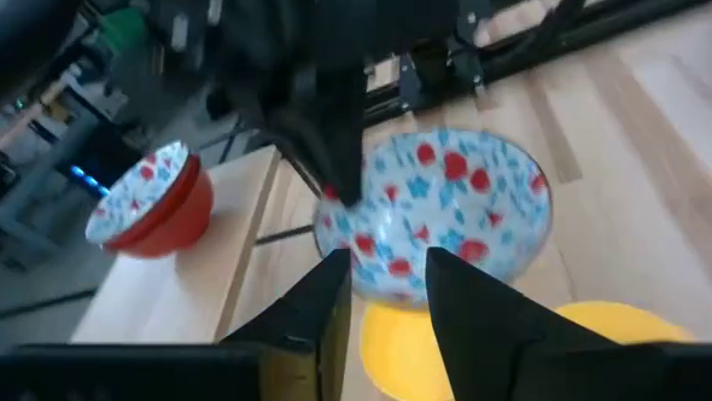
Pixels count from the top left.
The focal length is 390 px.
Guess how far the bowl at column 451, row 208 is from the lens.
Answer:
Somewhere near 9.2 inches.
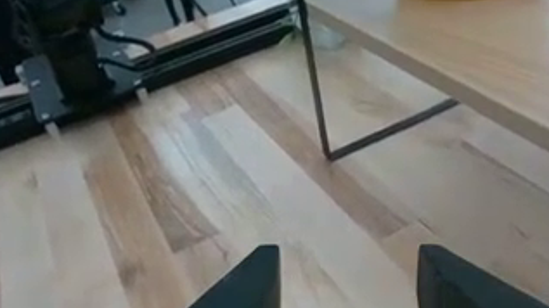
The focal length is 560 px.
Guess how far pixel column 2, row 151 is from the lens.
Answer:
Somewhere near 25.0 inches.
